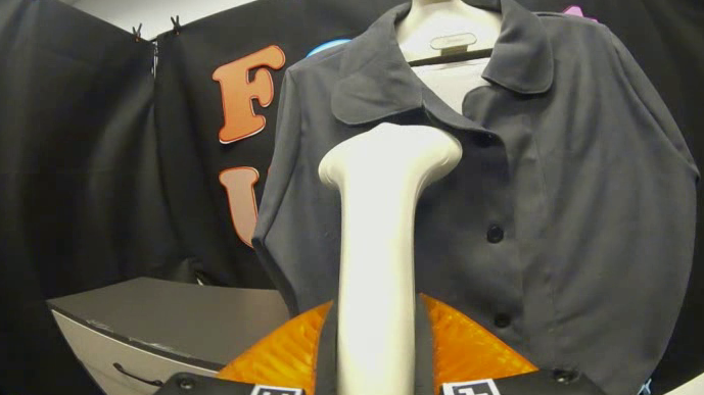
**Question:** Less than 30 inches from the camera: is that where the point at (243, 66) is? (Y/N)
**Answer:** N

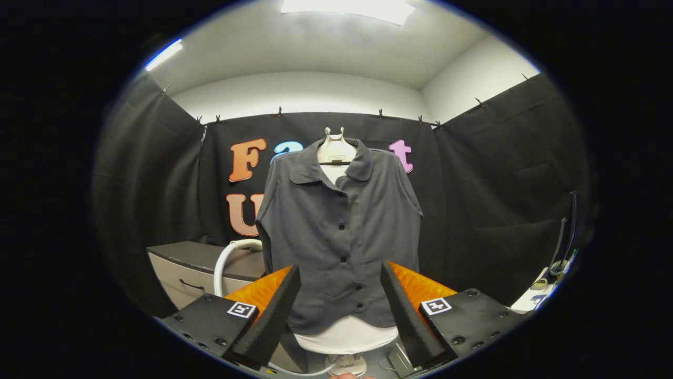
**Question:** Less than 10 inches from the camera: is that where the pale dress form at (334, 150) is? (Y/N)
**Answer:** N

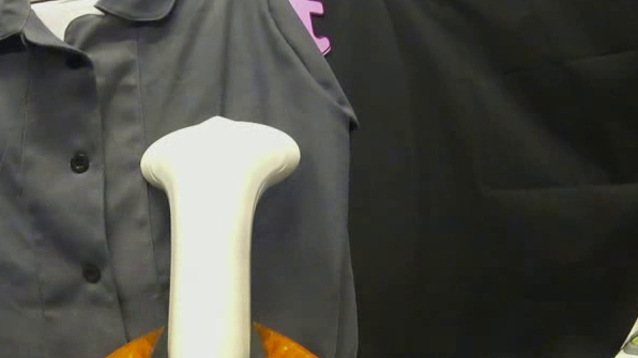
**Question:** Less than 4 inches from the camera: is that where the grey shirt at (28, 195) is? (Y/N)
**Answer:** N

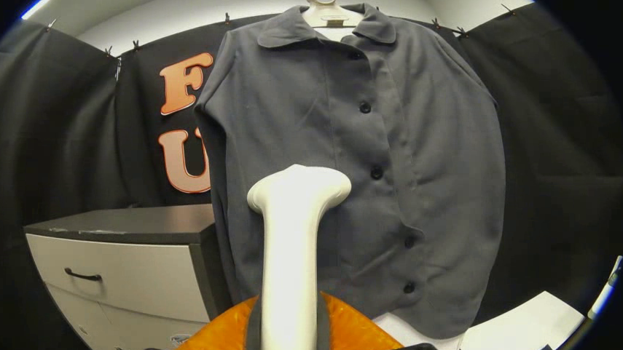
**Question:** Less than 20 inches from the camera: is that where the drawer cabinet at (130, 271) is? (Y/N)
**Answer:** Y

